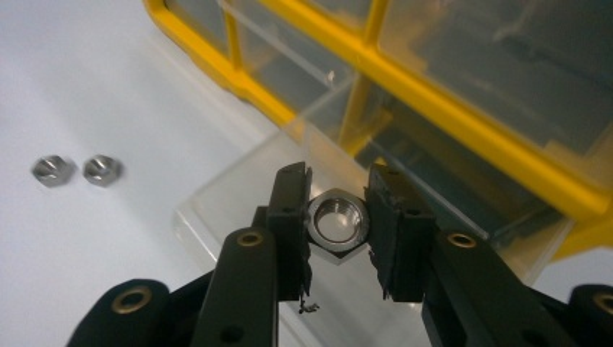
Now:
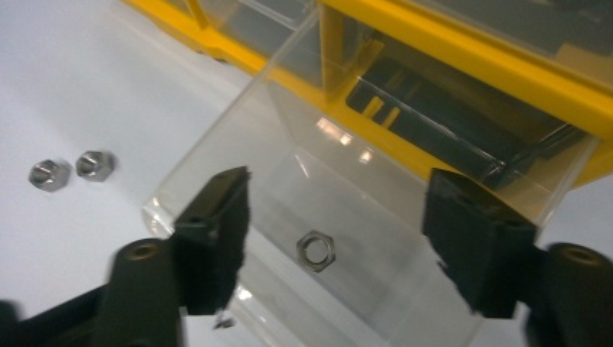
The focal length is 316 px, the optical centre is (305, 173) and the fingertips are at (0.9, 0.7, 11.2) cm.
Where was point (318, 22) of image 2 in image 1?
[351, 87]
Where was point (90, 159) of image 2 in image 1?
[99, 163]
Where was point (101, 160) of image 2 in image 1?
[111, 166]
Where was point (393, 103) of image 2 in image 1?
[396, 165]
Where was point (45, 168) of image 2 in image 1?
[52, 163]
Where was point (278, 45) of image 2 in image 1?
[309, 100]
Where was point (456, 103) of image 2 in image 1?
[451, 175]
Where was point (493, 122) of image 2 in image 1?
[482, 197]
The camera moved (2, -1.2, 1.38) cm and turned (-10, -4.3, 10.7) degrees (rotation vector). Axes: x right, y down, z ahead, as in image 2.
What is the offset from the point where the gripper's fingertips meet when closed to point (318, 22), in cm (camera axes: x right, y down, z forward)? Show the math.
Same point in image 1: (351, 87)
Lens distortion: small
Without the rotation = (351, 87) rotated by (10, 4.3, -10.7) degrees = (356, 13)
Parallax in x = 356 - 318 = 38 px
Pixels from centre = 356 - 305 = 51 px
Depth = (focal length * move right - pixels from centre * move ahead) / parallax = (316 * 2 - 51 * 1.38) / 38 = (632 - 70.38) / 38 = 561.62 / 38 = 14.8 cm
Right of the camera = (x - centre x) * depth / focal length = (318 - 305) * 14.8 / 316 = 0.6 cm
Down from the camera = (y - centre y) * depth / focal length = (22 - 173) * 14.8 / 316 = -7.1 cm
From the fingertips = (right, down, depth) - fingertips = (0.6, -7.1, 14.8) - (0.9, 0.7, 11.2) = (-0.3, -7.8, 3.6) cm
Between the fingers? no
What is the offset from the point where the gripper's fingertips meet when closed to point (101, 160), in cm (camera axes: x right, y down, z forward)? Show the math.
Same point in image 1: (111, 166)
Lens distortion: small
Without the rotation = (111, 166) rotated by (10, 4.3, -10.7) degrees = (138, 145)
Parallax in x = 138 - 101 = 37 px
Pixels from centre = 138 - 305 = -167 px
Depth = (focal length * move right - pixels from centre * move ahead) / parallax = (316 * 2 - (-167) * 1.38) / 37 = (632 - (-230.46)) / 37 = 862.46 / 37 = 23.3 cm
Right of the camera ≈ -15.2 cm
Down from the camera ≈ -1.0 cm
From the fingertips = (right, down, depth) - fingertips = (-15.2, -1.0, 23.3) - (0.9, 0.7, 11.2) = (-16.1, -1.7, 12.1) cm
Between the fingers? no
